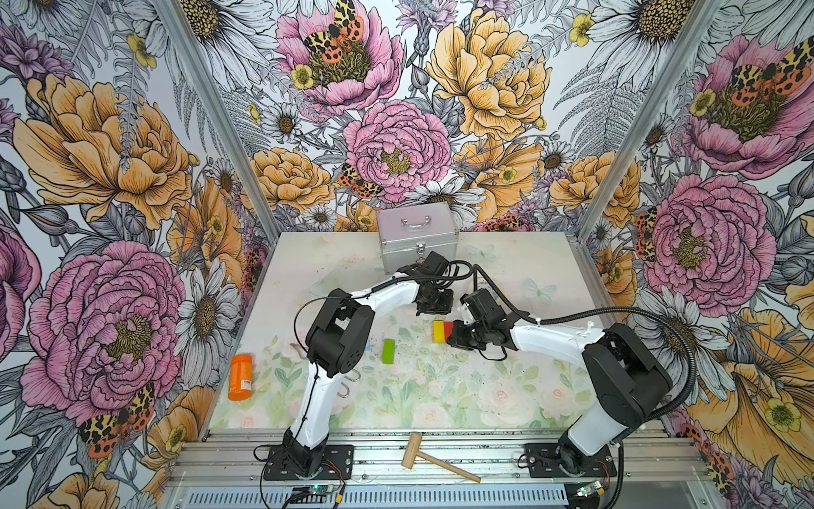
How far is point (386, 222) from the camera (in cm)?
104.0
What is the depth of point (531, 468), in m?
0.747
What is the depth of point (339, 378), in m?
0.593
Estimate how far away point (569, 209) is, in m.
1.198
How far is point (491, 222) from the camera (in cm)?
124.5
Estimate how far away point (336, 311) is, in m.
0.570
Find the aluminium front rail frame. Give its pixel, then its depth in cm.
(456, 465), 76.3 cm
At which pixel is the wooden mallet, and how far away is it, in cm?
(412, 453), 75.1 cm
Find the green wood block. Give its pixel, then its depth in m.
(389, 347), 0.939 m
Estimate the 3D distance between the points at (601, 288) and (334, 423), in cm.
97.8
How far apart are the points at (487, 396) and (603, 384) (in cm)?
42.0
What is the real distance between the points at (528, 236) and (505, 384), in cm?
61.1
